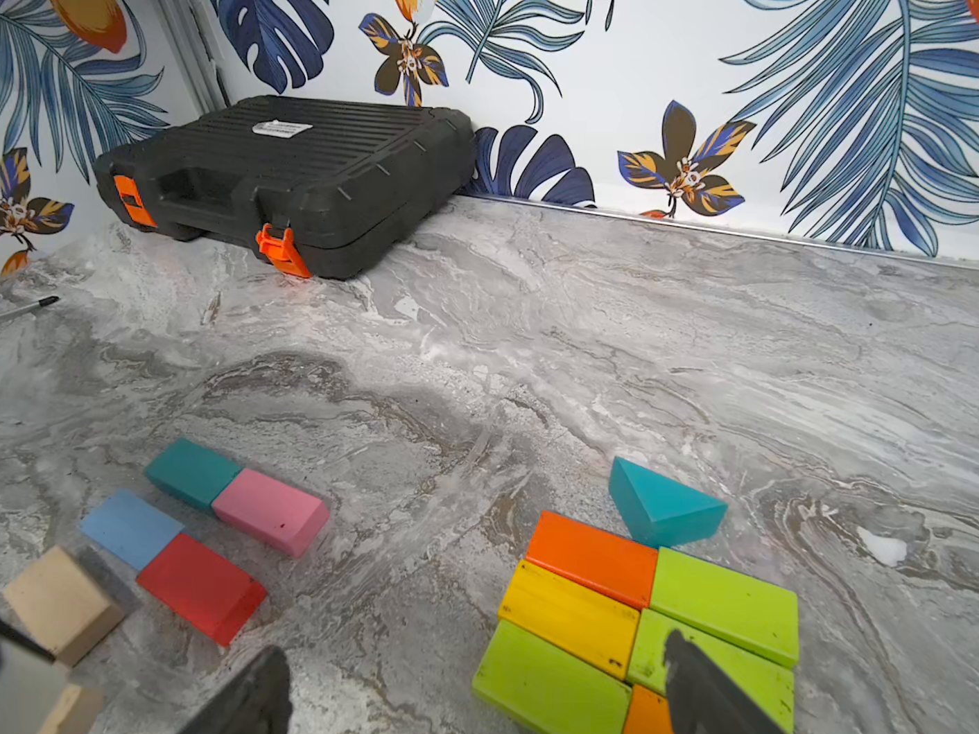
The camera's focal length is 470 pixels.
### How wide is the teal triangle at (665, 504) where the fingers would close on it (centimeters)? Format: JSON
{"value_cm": 3.4}

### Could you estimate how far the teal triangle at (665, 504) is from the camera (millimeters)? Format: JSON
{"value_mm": 232}

